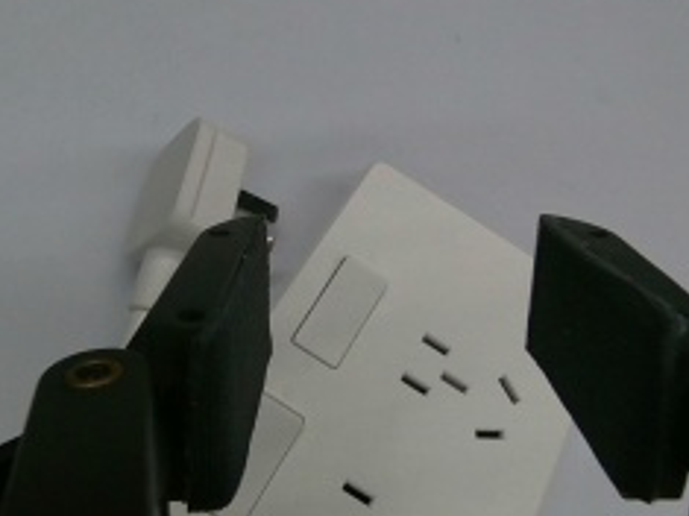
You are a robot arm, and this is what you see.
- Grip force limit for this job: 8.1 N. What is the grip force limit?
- The grip force limit is 8.1 N.
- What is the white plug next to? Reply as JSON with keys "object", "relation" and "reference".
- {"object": "white plug", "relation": "next to", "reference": "white socket panel"}
- which one is more distant point (x=54, y=150) or the white plug at (x=189, y=183)
- My answer is point (x=54, y=150).
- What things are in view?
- A white plug with a cable, a white socket panel and two black gripper fingers are in view, on a pale surface.
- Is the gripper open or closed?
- The gripper is open.
